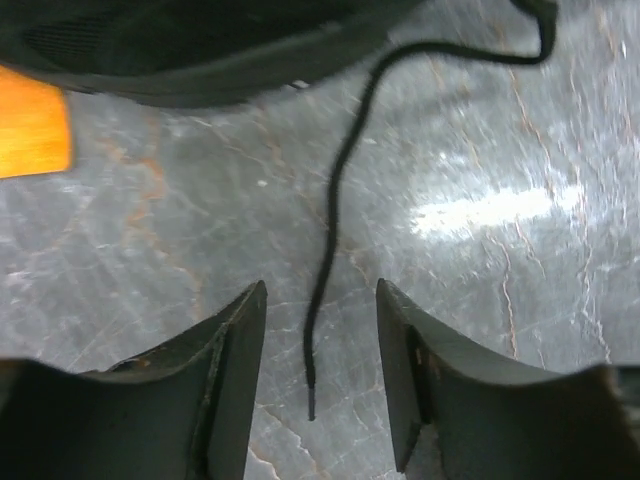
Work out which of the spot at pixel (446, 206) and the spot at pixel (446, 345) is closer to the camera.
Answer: spot at pixel (446, 345)
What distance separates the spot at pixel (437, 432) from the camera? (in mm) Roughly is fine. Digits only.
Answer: 71
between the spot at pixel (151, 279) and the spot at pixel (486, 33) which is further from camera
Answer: spot at pixel (151, 279)
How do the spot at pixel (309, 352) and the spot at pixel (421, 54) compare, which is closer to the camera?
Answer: spot at pixel (421, 54)
